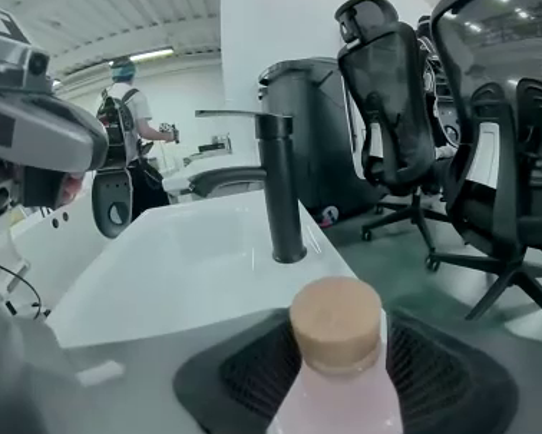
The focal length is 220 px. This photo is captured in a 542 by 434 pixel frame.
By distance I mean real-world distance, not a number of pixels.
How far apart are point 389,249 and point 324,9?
216.5cm

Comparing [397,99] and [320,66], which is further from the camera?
[320,66]

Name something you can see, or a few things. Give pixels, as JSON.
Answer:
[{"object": "bottle", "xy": [333, 421]}]

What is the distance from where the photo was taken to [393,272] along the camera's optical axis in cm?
85.5

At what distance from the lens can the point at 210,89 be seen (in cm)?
403.8

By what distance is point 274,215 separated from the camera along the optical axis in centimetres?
26.3

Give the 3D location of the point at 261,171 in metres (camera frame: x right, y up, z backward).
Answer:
(-0.011, 0.051, -0.243)

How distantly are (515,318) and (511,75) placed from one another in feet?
2.637

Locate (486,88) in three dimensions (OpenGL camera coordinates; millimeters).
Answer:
(522, 337, -309)

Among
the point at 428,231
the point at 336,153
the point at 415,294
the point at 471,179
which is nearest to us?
the point at 471,179

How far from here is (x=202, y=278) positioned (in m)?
0.305

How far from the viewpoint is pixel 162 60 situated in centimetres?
369.3

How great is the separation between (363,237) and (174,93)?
4499 millimetres

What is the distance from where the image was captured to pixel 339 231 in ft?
4.258

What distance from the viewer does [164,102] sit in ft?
13.060

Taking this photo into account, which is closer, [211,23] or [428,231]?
[428,231]

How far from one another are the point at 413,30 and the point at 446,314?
1005 millimetres

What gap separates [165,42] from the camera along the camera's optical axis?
3.199 meters
